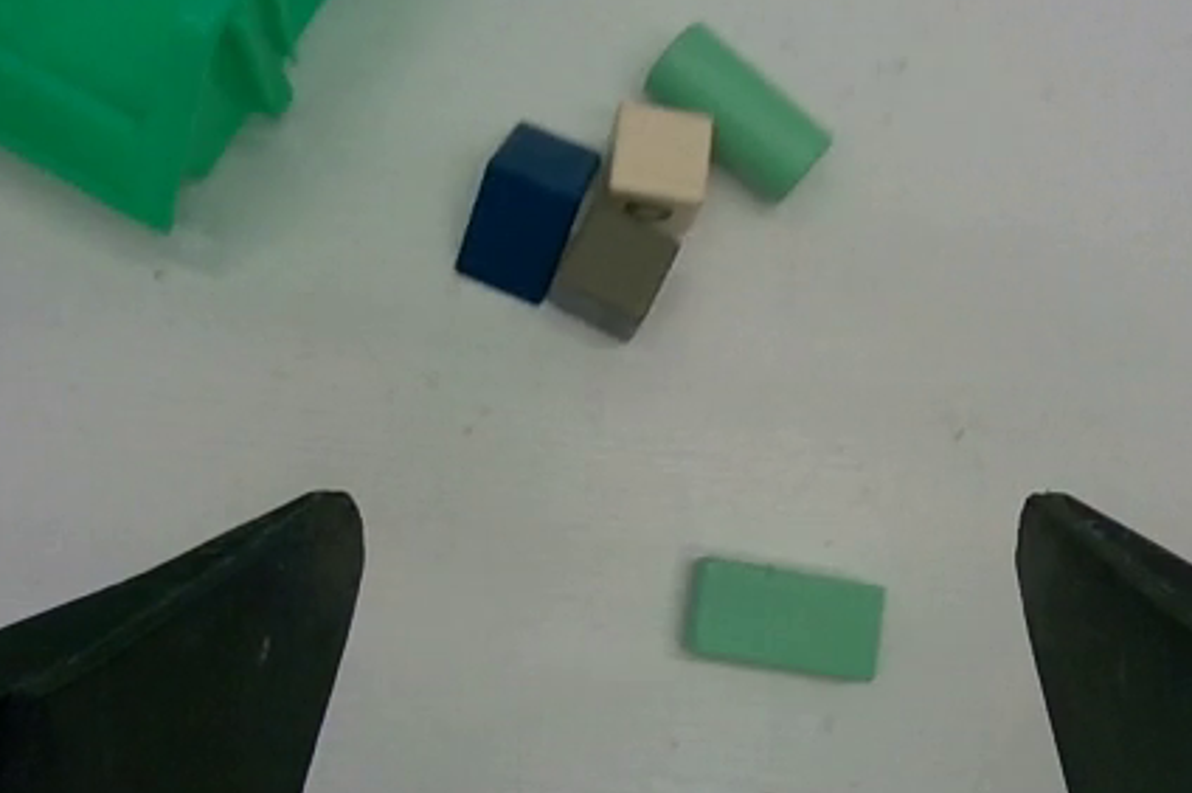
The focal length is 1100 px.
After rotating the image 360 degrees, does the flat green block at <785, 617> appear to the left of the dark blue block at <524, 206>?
no
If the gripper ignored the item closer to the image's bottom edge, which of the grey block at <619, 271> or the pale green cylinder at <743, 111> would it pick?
the pale green cylinder
